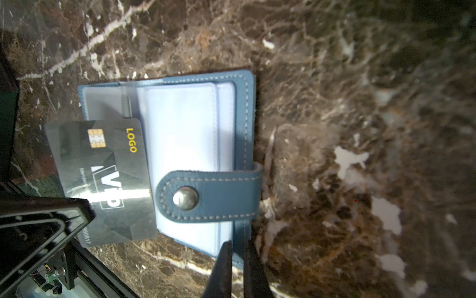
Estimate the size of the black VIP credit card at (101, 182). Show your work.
Real size: about 8.5 cm
Edges: (92, 120), (111, 243)
Size in the image = sqrt((111 - 92)^2 + (243 - 120)^2) = 124 px
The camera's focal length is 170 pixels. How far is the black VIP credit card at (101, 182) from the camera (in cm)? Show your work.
Depth = focal length * real size / size in the image = 170 * 8.5 / 124 = 11.7 cm
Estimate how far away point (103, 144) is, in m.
0.109
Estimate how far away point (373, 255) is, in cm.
7.1
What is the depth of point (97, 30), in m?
0.127
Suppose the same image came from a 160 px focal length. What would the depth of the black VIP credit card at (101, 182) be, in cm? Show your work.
Depth = focal length * real size / size in the image = 160 * 8.5 / 124 = 11.0 cm
